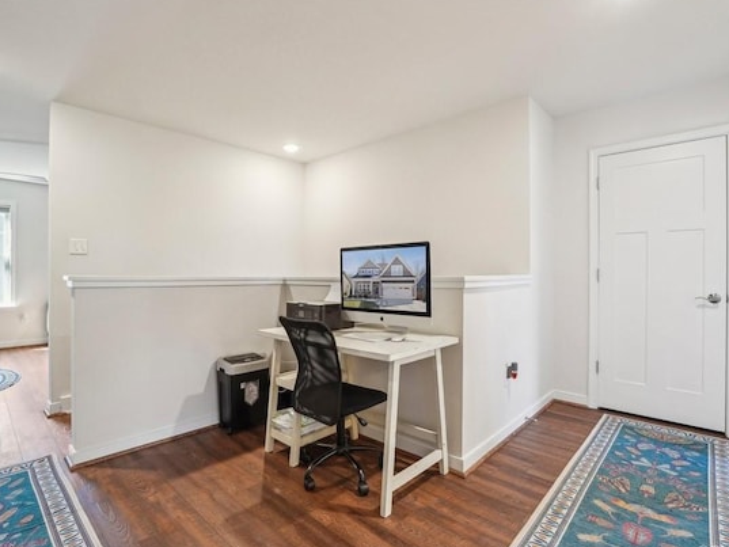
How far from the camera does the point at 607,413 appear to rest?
3.15 m

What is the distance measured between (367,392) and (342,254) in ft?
3.05

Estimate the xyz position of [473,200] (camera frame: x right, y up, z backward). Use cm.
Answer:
(87, 59, -320)

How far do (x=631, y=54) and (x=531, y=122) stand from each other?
0.68 meters

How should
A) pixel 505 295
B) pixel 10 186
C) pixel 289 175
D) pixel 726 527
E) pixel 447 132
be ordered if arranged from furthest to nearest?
pixel 10 186 > pixel 289 175 > pixel 447 132 > pixel 505 295 > pixel 726 527

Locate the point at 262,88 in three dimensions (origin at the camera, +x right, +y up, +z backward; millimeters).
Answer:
(-728, 1310, -2768)

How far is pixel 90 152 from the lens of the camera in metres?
3.01

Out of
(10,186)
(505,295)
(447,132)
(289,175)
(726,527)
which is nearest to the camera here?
(726,527)

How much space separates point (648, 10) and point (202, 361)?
3351 mm

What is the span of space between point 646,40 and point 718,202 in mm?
1255

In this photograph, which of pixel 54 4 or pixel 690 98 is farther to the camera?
pixel 690 98

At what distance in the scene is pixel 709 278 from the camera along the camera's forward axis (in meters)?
2.81

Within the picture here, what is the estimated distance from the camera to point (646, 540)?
169 centimetres

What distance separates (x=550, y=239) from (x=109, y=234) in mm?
3643

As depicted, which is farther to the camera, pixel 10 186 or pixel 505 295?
pixel 10 186

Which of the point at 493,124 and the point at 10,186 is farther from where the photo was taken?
the point at 10,186

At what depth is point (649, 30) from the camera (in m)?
2.23

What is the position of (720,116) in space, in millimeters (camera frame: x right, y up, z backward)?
(2412, 1070, -2791)

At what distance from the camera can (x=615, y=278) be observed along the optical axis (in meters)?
3.17

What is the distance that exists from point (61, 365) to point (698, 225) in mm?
4879

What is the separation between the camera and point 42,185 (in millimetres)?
5729

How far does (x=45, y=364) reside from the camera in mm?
4656

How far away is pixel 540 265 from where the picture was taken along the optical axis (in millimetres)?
3183
